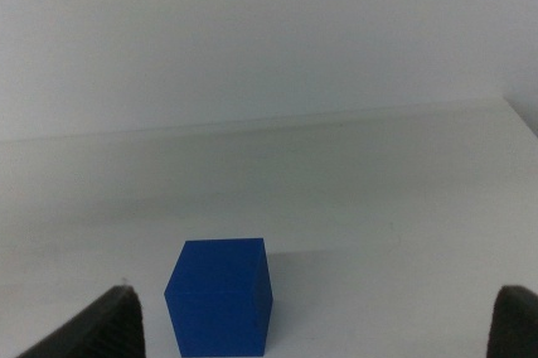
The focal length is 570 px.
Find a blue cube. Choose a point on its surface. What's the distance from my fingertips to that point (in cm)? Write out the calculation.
Where the fingertips would meet: at (312, 334), depth ≈ 11.9 cm
Blue cube: at (219, 298), depth ≈ 30.8 cm
Forward = object depth − fingertip depth = 30.8 − 11.9 = 18.9 cm
Right of the fingertips ≈ -3.9 cm
Down from the fingertips ≈ 3.2 cm
Straight-line distance = √(forward² + right² + down²) = √(18.9² + (-3.9)² + 3.2²) = 19.6 cm
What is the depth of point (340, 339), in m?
0.338
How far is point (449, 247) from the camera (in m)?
0.404
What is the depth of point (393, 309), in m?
0.356
